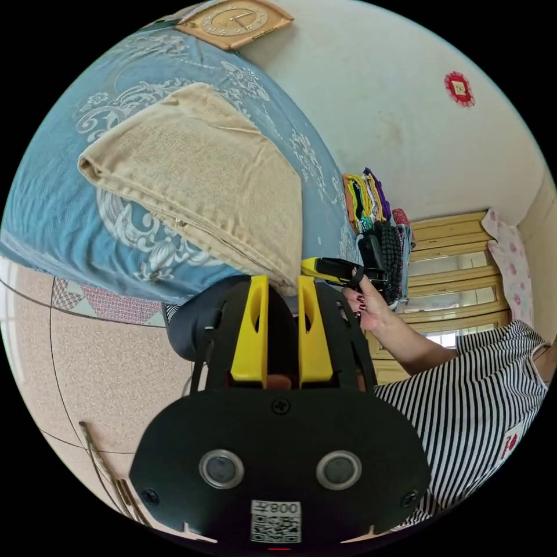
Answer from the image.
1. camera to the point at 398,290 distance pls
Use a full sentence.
Judging by eye, the point at 398,290 is 89.9 centimeters from the camera.
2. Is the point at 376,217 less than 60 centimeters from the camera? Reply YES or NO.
NO
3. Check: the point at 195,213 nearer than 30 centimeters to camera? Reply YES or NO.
YES
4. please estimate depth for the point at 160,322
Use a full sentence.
The distance between the camera and the point at 160,322 comes out to 75.1 centimeters.
